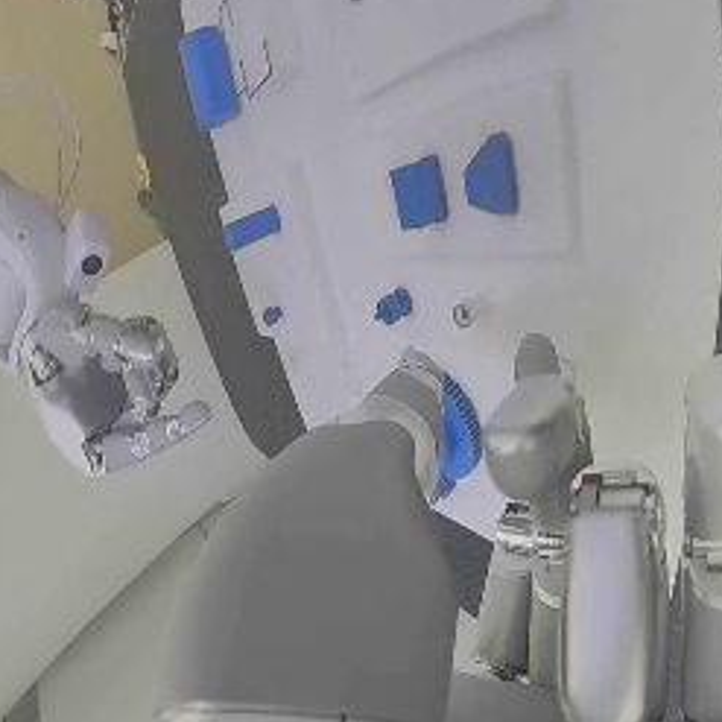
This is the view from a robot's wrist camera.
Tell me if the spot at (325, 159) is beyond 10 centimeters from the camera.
yes

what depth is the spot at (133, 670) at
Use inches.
44.8 inches

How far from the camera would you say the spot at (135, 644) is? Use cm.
121.8 centimeters

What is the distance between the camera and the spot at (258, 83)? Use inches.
9.0 inches

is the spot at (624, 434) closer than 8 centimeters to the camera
no

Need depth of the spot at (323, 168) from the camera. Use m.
0.234 meters

